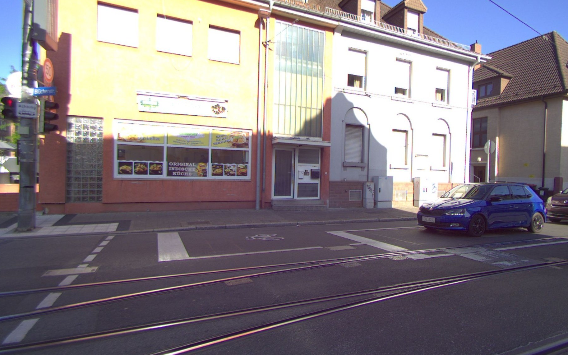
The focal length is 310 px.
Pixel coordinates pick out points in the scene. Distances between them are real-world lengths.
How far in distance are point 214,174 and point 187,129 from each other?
70.0 inches

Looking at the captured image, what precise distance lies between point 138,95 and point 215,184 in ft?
12.4

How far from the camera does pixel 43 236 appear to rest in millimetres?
7212

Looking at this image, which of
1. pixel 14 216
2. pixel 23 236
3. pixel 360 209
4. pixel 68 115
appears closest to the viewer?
pixel 23 236

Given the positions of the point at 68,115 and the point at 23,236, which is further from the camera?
the point at 68,115

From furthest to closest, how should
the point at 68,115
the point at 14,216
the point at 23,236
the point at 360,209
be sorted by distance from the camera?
1. the point at 360,209
2. the point at 68,115
3. the point at 14,216
4. the point at 23,236

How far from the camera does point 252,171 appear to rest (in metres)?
11.7

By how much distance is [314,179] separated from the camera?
12903 mm

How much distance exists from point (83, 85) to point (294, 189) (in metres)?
7.95

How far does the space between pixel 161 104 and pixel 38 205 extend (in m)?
4.65

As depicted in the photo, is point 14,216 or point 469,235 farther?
point 14,216

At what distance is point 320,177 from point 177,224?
20.8ft

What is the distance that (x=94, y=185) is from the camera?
10.0m

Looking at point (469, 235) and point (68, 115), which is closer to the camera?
point (469, 235)

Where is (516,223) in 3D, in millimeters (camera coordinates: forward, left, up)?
(8435, -6528, -1250)

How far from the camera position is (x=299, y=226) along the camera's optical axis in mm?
8904

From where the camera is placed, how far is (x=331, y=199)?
13.1 meters

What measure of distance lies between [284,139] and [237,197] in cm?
274

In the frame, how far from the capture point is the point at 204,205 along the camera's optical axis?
11.1 m

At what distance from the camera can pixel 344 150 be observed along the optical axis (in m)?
13.7

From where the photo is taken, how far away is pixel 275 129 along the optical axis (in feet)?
39.9

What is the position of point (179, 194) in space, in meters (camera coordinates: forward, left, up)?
(10.74, 3.62, -0.57)

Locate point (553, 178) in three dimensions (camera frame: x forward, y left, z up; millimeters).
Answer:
(19585, -17660, -78)
